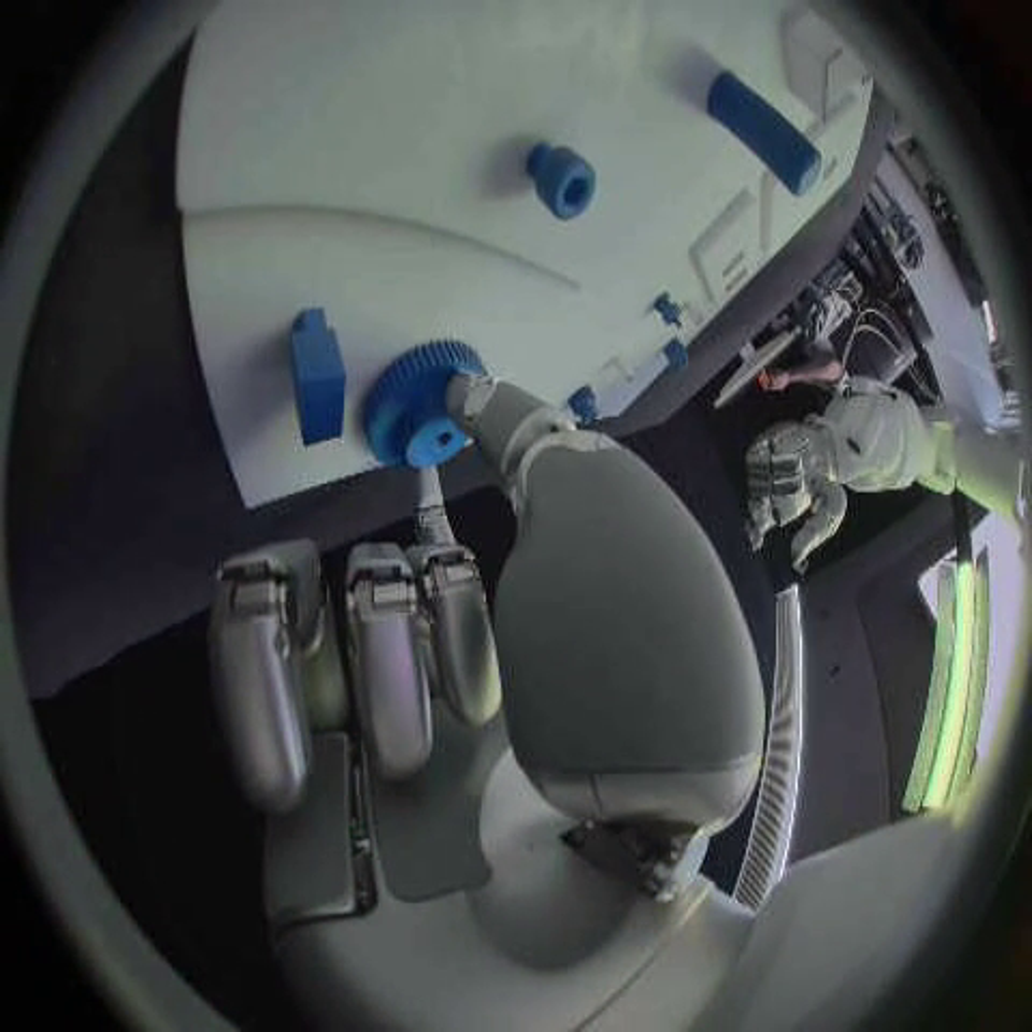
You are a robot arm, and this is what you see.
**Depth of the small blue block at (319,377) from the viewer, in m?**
0.058

